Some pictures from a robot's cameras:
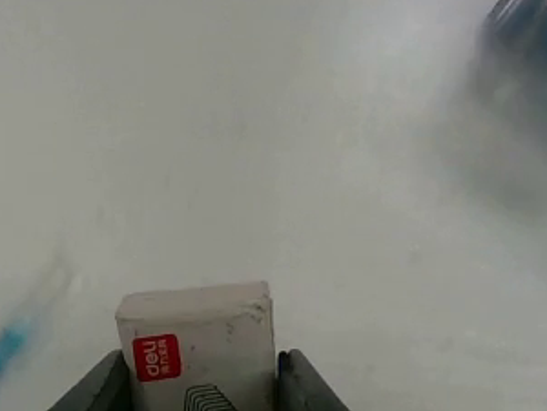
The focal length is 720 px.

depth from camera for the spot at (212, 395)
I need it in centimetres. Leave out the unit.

13.4

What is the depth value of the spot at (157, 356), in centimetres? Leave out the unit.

13.2

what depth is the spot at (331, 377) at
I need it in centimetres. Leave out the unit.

22.9

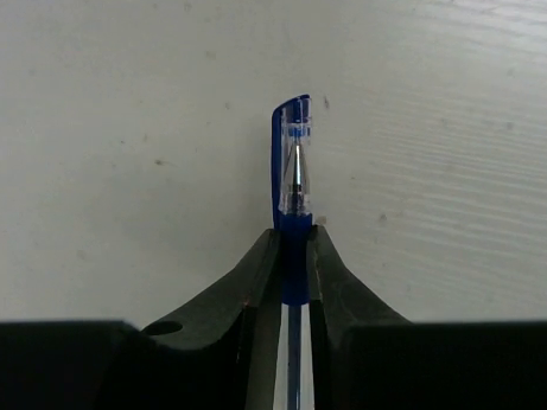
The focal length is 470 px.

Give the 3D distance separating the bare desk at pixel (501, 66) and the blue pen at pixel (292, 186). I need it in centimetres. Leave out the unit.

8.7

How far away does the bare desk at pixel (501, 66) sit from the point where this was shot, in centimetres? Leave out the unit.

16.0

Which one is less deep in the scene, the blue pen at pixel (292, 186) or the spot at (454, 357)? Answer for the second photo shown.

spot at (454, 357)

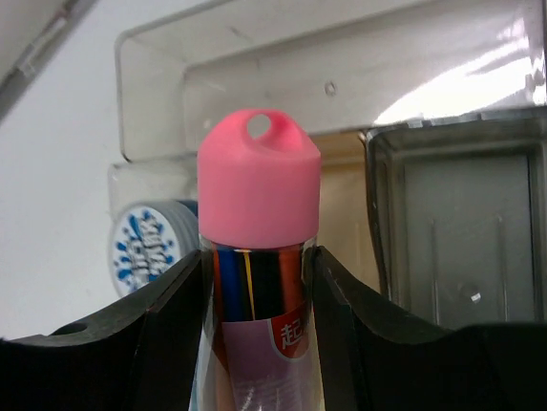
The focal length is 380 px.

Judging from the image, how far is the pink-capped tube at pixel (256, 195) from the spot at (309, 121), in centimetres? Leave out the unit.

13.8

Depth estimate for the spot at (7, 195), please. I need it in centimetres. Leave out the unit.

39.8

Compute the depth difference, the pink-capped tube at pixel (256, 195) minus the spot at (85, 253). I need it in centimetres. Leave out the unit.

-23.1

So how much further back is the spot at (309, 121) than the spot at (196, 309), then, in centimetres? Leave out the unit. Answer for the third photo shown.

11.4

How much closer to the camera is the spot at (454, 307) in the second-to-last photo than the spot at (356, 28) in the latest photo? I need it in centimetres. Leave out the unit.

4.0

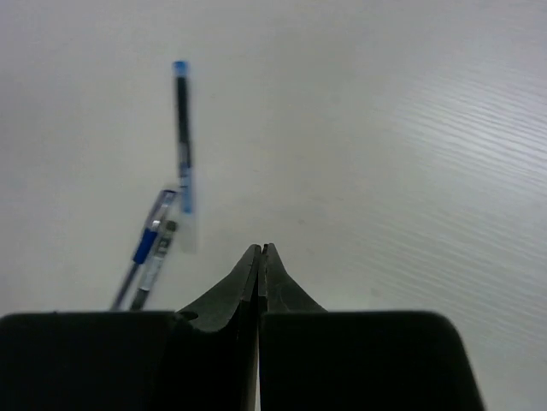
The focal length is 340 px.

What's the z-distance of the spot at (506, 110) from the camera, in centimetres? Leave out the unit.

19.6

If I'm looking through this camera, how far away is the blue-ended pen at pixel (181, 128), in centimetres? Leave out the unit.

25.5

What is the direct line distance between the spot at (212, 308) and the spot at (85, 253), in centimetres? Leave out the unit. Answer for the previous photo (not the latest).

26.5

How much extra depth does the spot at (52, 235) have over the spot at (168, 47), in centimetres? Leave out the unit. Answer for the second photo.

2.9

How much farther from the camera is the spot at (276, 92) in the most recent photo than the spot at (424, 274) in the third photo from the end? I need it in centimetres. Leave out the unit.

5.2

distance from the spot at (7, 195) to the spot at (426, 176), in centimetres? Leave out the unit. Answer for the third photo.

41.5

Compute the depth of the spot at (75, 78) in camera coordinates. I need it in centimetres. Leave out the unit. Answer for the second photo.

19.6

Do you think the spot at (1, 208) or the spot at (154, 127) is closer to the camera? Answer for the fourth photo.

spot at (154, 127)

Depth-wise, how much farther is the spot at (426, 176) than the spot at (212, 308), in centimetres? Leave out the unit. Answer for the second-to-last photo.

7.9

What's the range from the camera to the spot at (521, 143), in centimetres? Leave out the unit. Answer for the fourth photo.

19.5

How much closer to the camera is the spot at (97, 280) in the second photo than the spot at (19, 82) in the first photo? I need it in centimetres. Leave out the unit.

3.2

